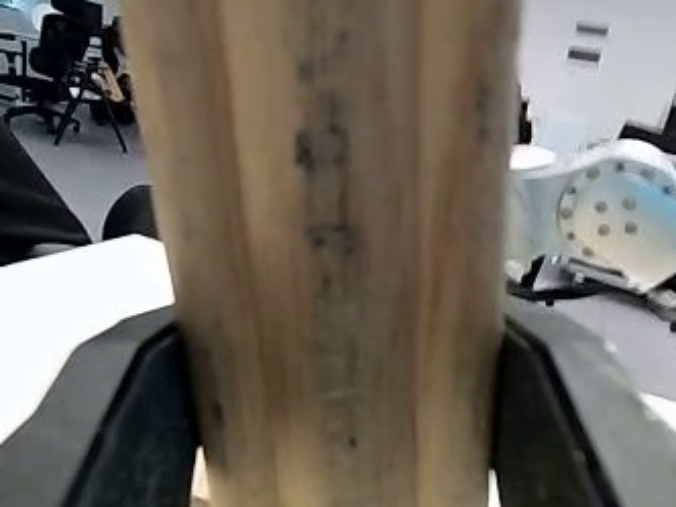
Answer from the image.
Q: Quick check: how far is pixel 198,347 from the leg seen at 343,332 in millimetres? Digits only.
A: 20
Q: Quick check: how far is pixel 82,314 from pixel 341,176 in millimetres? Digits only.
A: 487
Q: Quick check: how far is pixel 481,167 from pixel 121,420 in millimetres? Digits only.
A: 48
